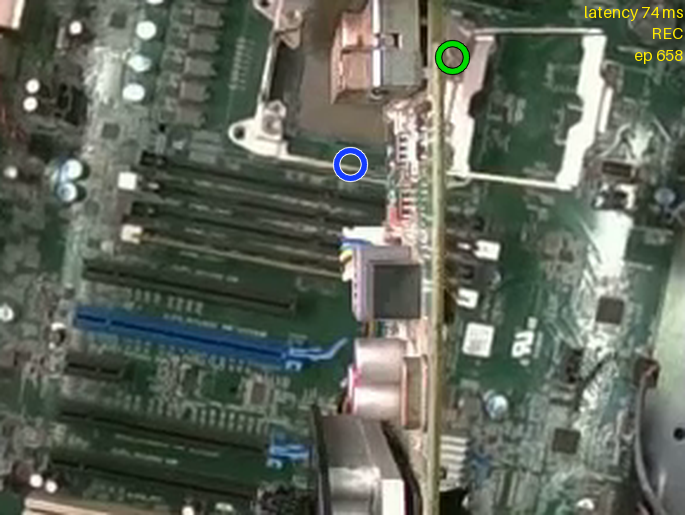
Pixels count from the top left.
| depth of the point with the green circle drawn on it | 38.8 centimeters |
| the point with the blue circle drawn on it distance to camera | 39.2 centimeters |
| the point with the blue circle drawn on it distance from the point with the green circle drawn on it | 6.1 centimeters |
